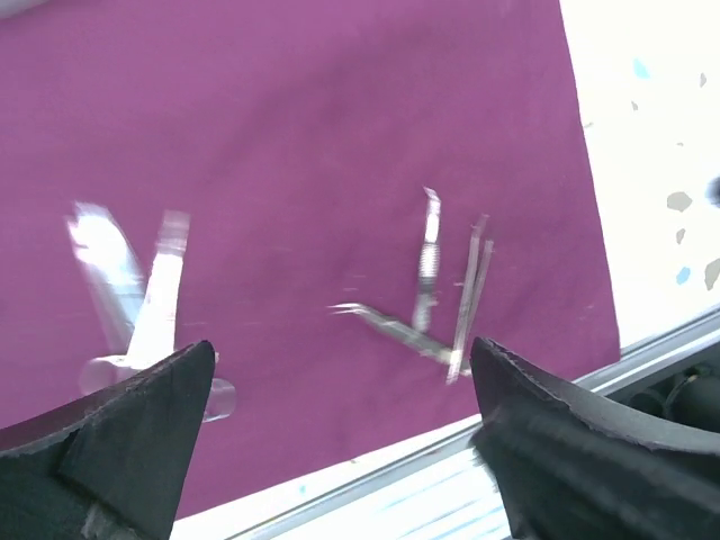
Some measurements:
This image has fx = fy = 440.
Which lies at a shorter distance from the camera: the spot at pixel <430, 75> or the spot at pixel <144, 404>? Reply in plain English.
Out of the spot at pixel <430, 75> and the spot at pixel <144, 404>, closest to the camera is the spot at pixel <144, 404>.

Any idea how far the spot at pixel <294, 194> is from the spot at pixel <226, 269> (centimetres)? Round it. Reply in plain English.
distance from the spot at pixel <294, 194> to the spot at pixel <226, 269> is roughly 7 cm

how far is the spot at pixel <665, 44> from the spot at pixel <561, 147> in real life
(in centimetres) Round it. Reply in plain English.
From the spot at pixel <561, 147> to the spot at pixel <665, 44> it is 10 cm.

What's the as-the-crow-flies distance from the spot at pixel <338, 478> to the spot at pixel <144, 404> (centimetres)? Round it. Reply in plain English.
The distance of the spot at pixel <338, 478> from the spot at pixel <144, 404> is about 26 cm.

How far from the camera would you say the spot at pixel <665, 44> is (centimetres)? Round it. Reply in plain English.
Along the camera's viewing axis, the spot at pixel <665, 44> is 30 cm out.

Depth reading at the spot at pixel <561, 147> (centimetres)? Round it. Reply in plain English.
The camera sees the spot at pixel <561, 147> at a depth of 30 cm.

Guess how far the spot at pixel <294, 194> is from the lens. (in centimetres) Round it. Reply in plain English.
The spot at pixel <294, 194> has a depth from the camera of 29 cm.

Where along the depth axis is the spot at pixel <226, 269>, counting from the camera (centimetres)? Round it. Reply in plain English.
Measured from the camera, the spot at pixel <226, 269> is 29 cm away.

